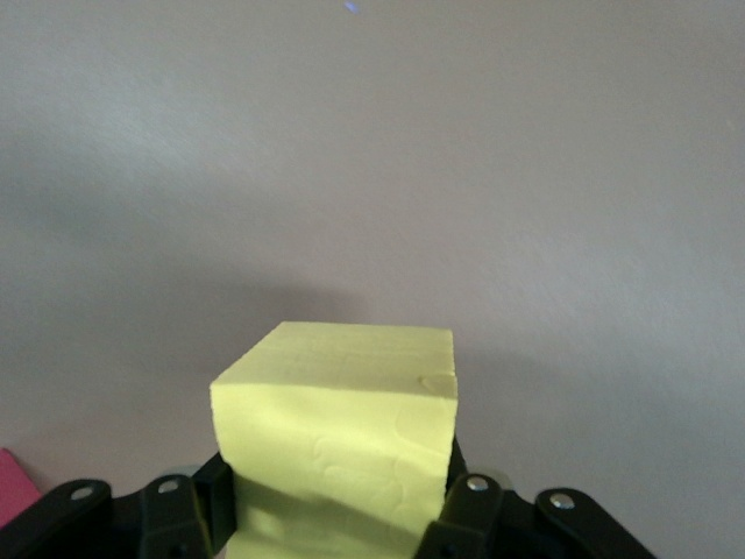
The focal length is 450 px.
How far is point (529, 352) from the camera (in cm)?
25.8
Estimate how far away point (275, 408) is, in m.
0.112
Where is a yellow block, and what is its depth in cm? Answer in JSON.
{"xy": [334, 414], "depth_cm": 11.0}
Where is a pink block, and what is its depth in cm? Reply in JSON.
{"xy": [21, 492], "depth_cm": 26.1}
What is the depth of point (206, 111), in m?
0.250
